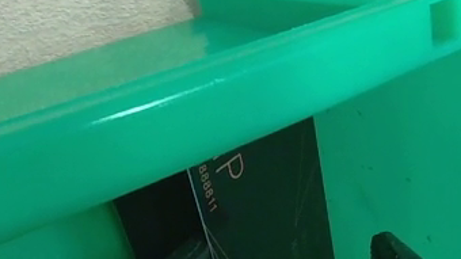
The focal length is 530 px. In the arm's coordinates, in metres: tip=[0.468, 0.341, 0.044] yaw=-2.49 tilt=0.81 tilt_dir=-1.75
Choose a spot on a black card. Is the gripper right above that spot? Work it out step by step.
Black card: at (259, 191)
Where the gripper would land: (269, 226)
Error right in the image ≈ -0.004 m
Error up in the image ≈ 0.012 m
Image right, in the arm's axes = (cos(yaw), sin(yaw)) = (cos(-2.49), sin(-2.49)) = (-0.795, -0.606)
Image up, in the arm's axes = (-sin(yaw), cos(yaw)) = (0.606, -0.795)
Move = error right × image right + error up × image up = -0.004 × (-0.795, -0.606) + 0.012 × (0.606, -0.795) = (0.010, -0.007) m
Target = tip + move = (0.468, 0.341) + (0.010, -0.007) = (0.478, 0.334) m
Distance to move = √(0.010² + (-0.007)²) = 0.012 m
Lined up (within 0.02 m)? 0.012 < 0.02, so yes
